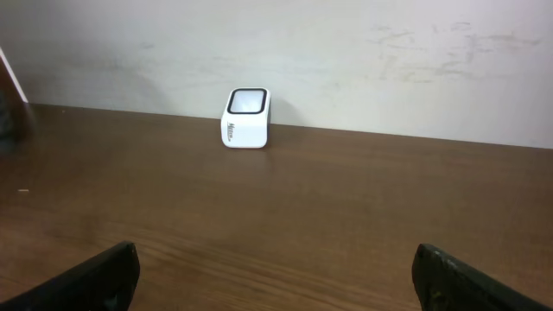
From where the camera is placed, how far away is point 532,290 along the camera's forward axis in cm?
27.1

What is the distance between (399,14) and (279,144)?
318mm

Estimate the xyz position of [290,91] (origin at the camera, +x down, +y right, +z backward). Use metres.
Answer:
(-0.137, 0.036, -0.608)

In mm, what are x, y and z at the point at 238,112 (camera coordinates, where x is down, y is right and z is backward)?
(-81, -68, -547)

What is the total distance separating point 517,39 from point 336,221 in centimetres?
43.1

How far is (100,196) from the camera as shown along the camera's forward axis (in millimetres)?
428

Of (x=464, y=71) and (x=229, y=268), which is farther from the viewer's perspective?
(x=464, y=71)

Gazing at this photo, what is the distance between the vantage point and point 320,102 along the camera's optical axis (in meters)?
0.601

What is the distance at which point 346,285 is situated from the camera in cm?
28.3

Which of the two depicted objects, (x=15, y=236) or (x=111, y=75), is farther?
(x=111, y=75)

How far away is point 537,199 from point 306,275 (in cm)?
35.9

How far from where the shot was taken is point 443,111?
0.538m

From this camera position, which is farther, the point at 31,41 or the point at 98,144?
the point at 31,41

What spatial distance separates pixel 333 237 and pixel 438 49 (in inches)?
15.48

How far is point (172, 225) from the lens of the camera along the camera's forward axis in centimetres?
36.7

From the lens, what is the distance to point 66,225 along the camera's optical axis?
371 millimetres

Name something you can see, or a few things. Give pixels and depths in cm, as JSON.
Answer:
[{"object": "scanner", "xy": [246, 118], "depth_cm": 53.4}]

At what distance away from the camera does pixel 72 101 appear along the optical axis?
81.1 centimetres
